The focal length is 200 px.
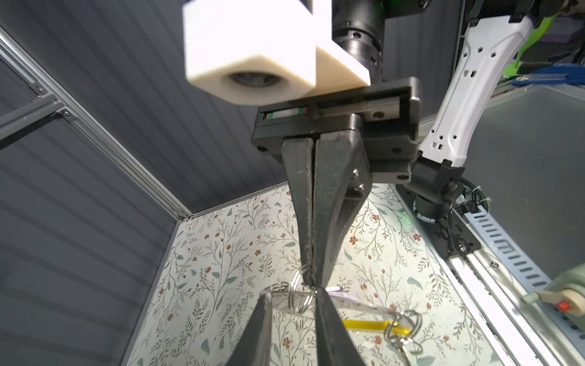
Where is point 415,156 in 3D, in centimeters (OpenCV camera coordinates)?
(7.6, -1.6, 12.7)

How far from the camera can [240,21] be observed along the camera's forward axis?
53mm

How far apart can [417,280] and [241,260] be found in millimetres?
410

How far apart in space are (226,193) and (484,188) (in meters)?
0.753

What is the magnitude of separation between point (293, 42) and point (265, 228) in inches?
22.22

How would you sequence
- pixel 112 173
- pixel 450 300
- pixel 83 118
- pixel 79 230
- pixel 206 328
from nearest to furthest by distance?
pixel 450 300, pixel 206 328, pixel 79 230, pixel 83 118, pixel 112 173

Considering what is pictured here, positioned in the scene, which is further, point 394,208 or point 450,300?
point 394,208

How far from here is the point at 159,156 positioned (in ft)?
2.167

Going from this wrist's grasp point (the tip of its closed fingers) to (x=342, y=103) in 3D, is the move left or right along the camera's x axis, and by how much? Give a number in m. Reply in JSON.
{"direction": "right", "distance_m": 0.030}

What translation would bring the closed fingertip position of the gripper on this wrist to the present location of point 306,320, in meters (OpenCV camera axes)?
(0.028, 0.201, 0.308)

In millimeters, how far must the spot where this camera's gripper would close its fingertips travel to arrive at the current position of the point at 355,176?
75

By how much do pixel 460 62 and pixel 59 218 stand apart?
83.5 centimetres

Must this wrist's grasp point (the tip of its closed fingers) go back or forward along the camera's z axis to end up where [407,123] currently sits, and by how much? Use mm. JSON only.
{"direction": "forward", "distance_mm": 23}

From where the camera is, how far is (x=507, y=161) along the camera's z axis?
1.560 feet

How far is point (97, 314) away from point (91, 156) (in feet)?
1.258

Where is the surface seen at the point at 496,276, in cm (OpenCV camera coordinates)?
(34.6, 14.7, 34.7)

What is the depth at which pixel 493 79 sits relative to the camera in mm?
292

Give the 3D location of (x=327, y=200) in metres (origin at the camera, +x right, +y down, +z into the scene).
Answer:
(0.019, 0.009, 0.109)

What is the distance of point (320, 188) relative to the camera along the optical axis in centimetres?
11.1

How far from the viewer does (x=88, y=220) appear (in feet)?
1.702

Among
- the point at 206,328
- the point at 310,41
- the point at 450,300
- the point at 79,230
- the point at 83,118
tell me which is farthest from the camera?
the point at 83,118

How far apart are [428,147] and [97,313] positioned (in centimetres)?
78.5

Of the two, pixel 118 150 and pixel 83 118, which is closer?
pixel 83 118

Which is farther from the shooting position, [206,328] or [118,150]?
[118,150]

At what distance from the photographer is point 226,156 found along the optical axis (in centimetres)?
67.9

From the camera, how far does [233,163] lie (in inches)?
27.62

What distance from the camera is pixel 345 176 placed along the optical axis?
0.356ft
